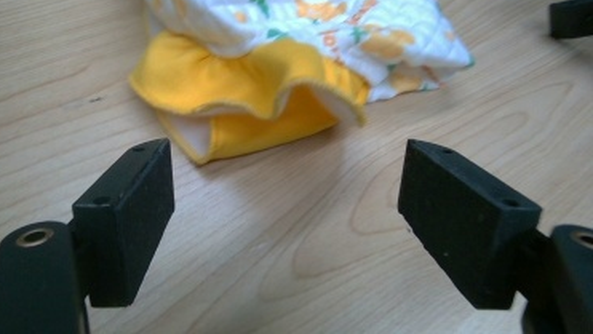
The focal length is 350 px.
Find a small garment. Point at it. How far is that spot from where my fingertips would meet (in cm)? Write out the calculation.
Where the fingertips would meet: pixel (283, 165), depth ≈ 11.4 cm
Small garment: pixel (278, 50), depth ≈ 11.8 cm
Forward = object depth - fingertip depth = 11.8 - 11.4 = 0.4 cm
Right of the fingertips ≈ -0.1 cm
Down from the fingertips ≈ -3.9 cm
Straight-line distance = sqrt(forward^2 + right^2 + down^2) = sqrt(0.4^2 + (-0.1)^2 + (-3.9)^2) = 3.9 cm
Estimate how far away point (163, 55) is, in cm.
14.7
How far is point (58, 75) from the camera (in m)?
0.16
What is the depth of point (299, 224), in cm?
13.5
